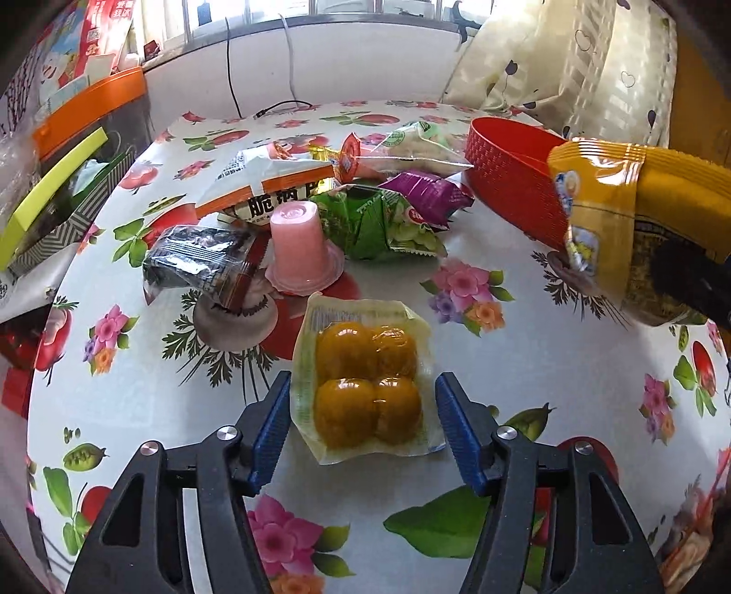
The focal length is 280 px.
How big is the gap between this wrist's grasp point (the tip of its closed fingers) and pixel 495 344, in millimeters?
74

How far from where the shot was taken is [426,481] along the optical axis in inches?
3.94

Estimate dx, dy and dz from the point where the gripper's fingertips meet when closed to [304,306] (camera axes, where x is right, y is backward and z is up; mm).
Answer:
(-32, -23, 35)

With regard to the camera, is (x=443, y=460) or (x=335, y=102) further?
(x=335, y=102)

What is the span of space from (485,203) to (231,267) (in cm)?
21.1

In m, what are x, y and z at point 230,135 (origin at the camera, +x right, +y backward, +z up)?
(-0.217, -0.361, 0.281)

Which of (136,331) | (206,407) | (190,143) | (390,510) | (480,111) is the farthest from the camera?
(480,111)

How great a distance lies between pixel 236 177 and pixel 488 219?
7.47 inches

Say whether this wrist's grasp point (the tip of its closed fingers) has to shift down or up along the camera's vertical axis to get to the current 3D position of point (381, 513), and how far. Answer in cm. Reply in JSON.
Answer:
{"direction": "down", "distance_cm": 4.9}

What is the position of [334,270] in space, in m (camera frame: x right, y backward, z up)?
(-0.017, -0.164, 0.022)

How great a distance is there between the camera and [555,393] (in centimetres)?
12.0

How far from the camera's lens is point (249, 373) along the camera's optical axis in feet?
0.422

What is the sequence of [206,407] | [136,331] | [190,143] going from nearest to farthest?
[206,407] < [136,331] < [190,143]

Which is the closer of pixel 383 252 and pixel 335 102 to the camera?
pixel 383 252

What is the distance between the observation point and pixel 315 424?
0.101 metres

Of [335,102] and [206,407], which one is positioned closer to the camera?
[206,407]

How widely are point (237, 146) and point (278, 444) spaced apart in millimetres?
388

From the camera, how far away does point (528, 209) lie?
18.4 cm

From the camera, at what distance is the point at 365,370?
10.8 cm

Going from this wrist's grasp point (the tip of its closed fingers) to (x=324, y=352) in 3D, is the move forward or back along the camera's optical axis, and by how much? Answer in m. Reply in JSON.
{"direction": "back", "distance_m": 0.022}

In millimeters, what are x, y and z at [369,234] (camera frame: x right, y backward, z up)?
(3, -152, 40)

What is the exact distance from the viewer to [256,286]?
0.161m

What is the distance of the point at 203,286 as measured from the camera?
0.141 meters

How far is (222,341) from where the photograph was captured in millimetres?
139

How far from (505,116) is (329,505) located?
2.428 feet

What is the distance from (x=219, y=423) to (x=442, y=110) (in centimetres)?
62.2

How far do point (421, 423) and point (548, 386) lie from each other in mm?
77
